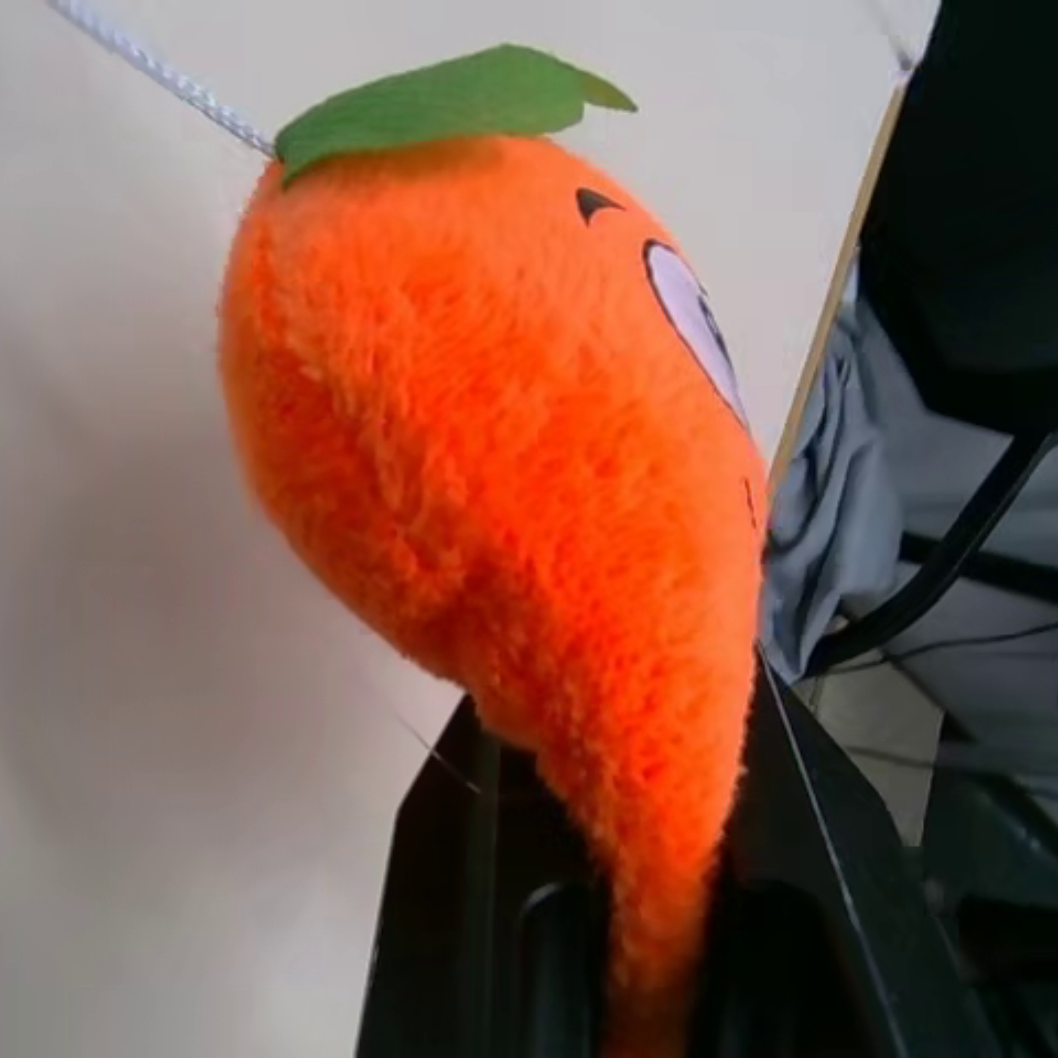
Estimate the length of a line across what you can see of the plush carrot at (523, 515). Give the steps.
True span ≈ 7.5 cm
Opposite edges: (361, 88), (695, 966)
Span in the image = √((695 - 361)² + (966 - 88)²) = 939 px
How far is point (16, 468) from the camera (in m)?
0.138
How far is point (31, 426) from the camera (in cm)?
14.0
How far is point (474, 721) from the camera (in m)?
0.067
